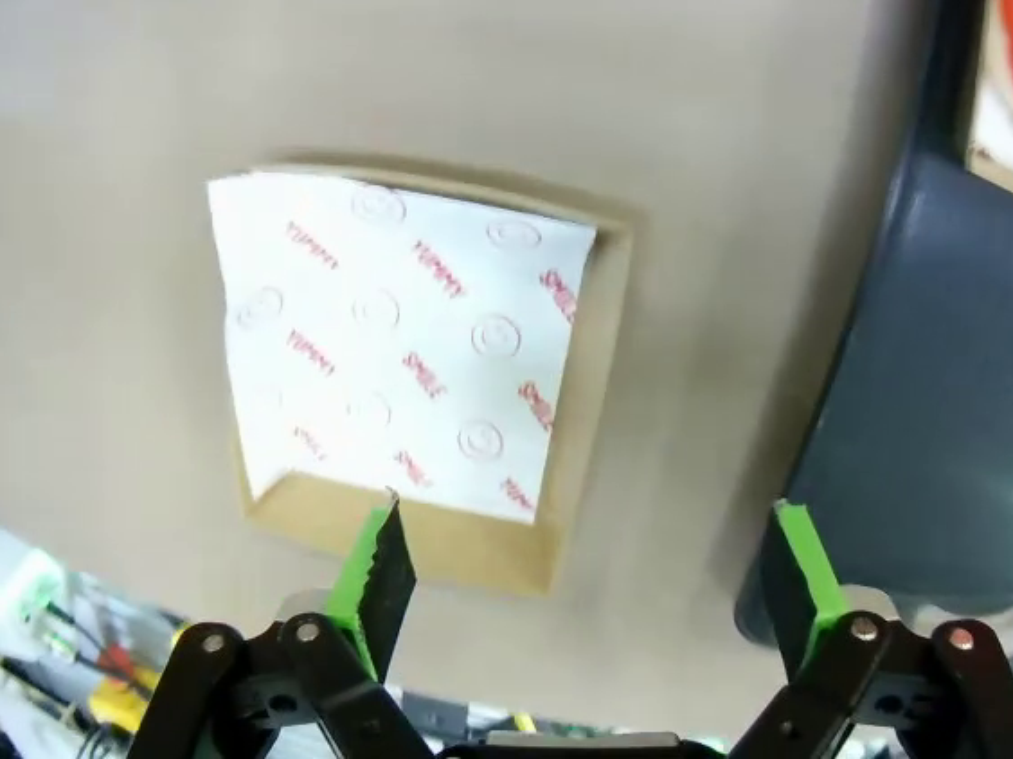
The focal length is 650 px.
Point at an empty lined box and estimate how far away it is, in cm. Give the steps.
Location: (600, 364)
Endpoints: (224, 335), (604, 399)
Apparent size = sqrt((604 - 224)^2 + (399 - 335)^2) = 385 px
Actual size ≈ 14.1 cm
Depth = focal length * actual size / apparent size = 650 * 14.1 / 385 = 23.8 cm
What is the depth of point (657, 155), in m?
0.211
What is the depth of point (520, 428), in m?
0.249
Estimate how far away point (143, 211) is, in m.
0.224
